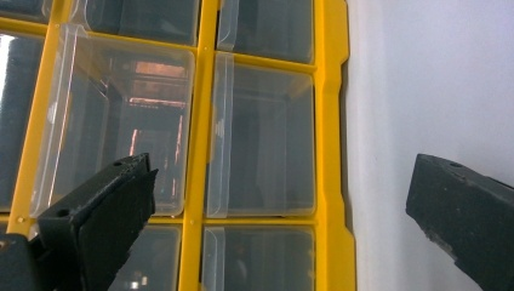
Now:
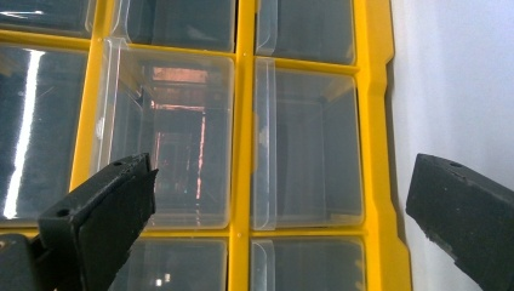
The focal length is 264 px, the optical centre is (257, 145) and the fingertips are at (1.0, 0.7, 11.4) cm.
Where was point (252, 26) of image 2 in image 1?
[215, 22]
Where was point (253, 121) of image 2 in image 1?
[211, 114]
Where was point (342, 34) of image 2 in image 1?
[303, 34]
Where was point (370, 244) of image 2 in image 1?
[319, 233]
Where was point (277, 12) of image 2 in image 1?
[238, 10]
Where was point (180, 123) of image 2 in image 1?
[145, 115]
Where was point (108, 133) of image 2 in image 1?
[61, 117]
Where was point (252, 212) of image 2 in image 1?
[206, 200]
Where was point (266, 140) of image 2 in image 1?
[221, 130]
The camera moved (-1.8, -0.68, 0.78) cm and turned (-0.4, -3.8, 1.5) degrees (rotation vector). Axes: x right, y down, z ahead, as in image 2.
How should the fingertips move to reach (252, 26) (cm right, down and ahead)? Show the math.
Match in image 1: (215, 22)
Lens distortion: small
With the camera's turn undone = (215, 22) rotated by (0.4, 3.8, -1.5) degrees = (229, 22)
Disparity in x = 229 - 252 = -23 px
Pixels from centre = 229 - 257 = -28 px
Depth = (focal length * move right - pixels from centre * move ahead) / disparity = (264 * (-1.8) - (-28) * 0.78) / (-23) = (-475.2 - (-21.84)) / (-23) = -453.36 / (-23) = 19.7 cm
Right of the camera = (x - centre x) * depth / focal length = (252 - 257) * 19.7 / 264 = -0.4 cm
Down from the camera = (y - centre y) * depth / focal length = (26 - 145) * 19.7 / 264 = -8.9 cm
Offset = (right, down, depth) - fingertips = (-0.4, -8.9, 19.7) - (1.0, 0.7, 11.4) = (-1.4, -9.6, 8.3) cm
Between the fingers? no
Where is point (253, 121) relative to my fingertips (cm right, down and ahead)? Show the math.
Match in image 1: (211, 114)
Lens distortion: small
With the camera's turn undone = (211, 114) rotated by (0.4, 3.8, -1.5) degrees = (228, 113)
Disparity in x = 228 - 253 = -25 px
Pixels from centre = 228 - 257 = -29 px
Depth = (focal length * move right - pixels from centre * move ahead) / disparity = (264 * (-1.8) - (-29) * 0.78) / (-25) = (-475.2 - (-22.62)) / (-25) = -452.58 / (-25) = 18.1 cm
Right of the camera = (x - centre x) * depth / focal length = (253 - 257) * 18.1 / 264 = -0.3 cm
Down from the camera = (y - centre y) * depth / focal length = (121 - 145) * 18.1 / 264 = -1.6 cm
Offset = (right, down, depth) - fingertips = (-0.3, -1.6, 18.1) - (1.0, 0.7, 11.4) = (-1.3, -2.3, 6.7) cm
Between the fingers? no
